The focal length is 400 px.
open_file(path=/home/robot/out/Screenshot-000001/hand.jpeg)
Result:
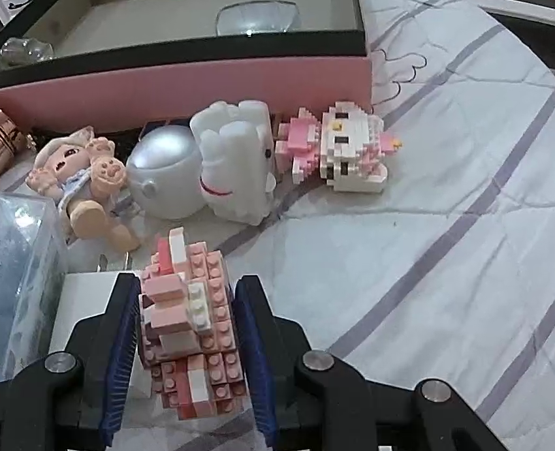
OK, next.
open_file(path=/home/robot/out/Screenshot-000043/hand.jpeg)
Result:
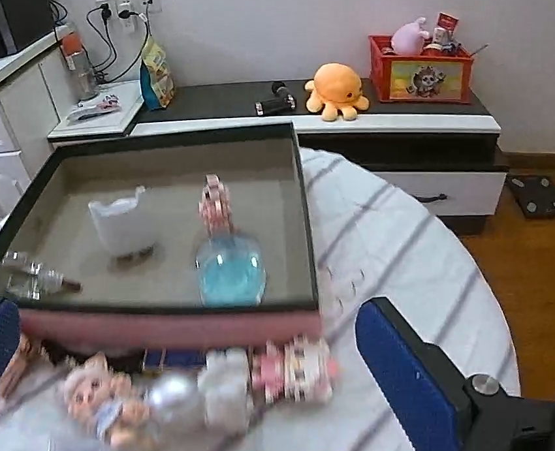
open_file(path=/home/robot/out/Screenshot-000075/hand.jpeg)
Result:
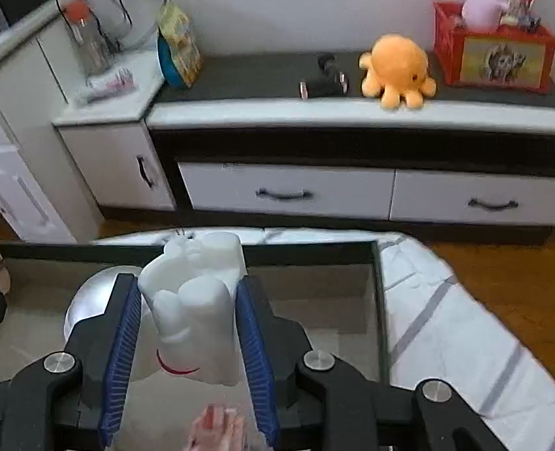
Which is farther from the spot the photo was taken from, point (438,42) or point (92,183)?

point (92,183)

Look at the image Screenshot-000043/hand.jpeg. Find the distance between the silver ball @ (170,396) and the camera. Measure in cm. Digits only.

22.6

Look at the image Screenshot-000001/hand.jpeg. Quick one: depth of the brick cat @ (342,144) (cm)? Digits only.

17.3

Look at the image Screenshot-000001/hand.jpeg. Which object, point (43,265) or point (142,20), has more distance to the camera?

point (142,20)

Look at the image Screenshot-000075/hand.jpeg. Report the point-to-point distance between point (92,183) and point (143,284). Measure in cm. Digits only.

122.1

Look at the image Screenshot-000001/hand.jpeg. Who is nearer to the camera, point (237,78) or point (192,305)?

point (192,305)

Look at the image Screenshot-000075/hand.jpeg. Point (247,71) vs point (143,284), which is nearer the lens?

point (143,284)

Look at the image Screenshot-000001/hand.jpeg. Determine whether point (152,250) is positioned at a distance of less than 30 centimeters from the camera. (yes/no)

yes

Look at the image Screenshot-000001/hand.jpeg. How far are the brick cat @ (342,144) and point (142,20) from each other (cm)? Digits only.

25.0

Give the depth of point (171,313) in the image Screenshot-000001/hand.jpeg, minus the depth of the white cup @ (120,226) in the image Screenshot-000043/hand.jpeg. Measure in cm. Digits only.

-23.4

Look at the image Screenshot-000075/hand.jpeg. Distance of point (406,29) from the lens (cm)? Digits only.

105.8

